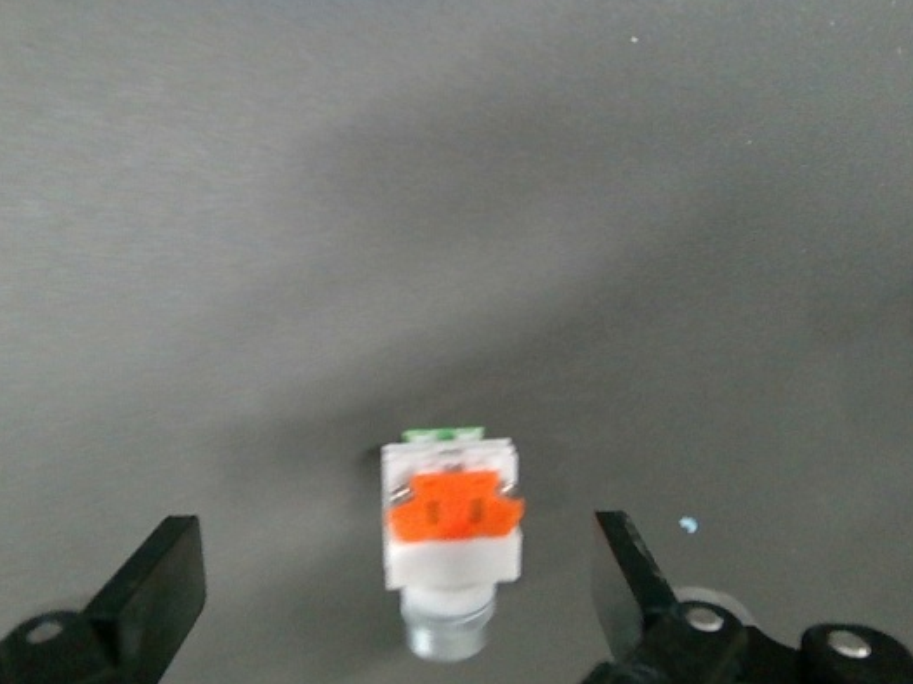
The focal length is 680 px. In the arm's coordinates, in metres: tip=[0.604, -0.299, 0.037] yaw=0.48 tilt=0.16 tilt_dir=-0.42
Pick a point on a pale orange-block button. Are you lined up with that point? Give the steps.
Pale orange-block button: at (452, 530)
Spot straight below the gripper: (398, 525)
Error right in the picture ≈ 0.013 m
Error up in the picture ≈ -0.002 m
Picture right, in the arm's axes = (cos(yaw), sin(yaw)) = (cos(0.48), sin(0.48)) = (0.887, 0.462)
Picture up, in the arm's axes = (-sin(yaw), cos(yaw)) = (-0.462, 0.887)
Move = error right × picture right + error up × picture up = 0.013 × (0.887, 0.462) + (-0.002) × (-0.462, 0.887) = (0.012, 0.004) m
Goal = tip + move = (0.604, -0.299) + (0.012, 0.004) = (0.616, -0.295) m
Distance to move = √(0.012² + 0.004²) = 0.013 m
Lined up (within 0.02 m)? 0.013 < 0.02, so yes
